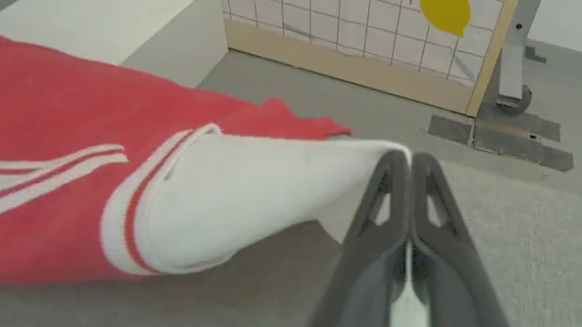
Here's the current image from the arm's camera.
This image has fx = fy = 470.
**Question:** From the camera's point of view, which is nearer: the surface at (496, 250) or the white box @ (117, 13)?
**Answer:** the surface at (496, 250)

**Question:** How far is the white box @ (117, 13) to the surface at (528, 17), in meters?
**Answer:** about 0.676 m

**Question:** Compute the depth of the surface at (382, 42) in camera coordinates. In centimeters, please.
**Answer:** about 74.1 cm

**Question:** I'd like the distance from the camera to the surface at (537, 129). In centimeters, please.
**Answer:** about 76.1 cm

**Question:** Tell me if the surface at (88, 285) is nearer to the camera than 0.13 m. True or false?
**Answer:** false

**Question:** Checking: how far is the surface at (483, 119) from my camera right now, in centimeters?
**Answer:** about 77.6 cm

